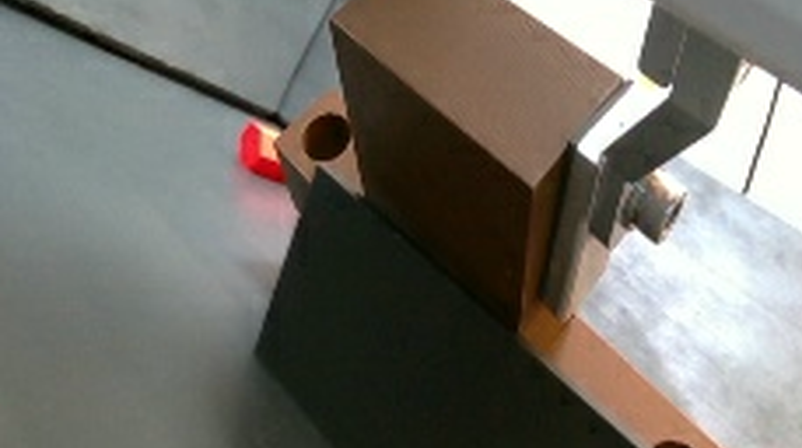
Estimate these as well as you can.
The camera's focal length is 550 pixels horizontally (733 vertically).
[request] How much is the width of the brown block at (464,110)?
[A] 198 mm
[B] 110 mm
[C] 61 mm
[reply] [C]
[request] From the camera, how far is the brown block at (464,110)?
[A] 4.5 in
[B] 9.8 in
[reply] [A]
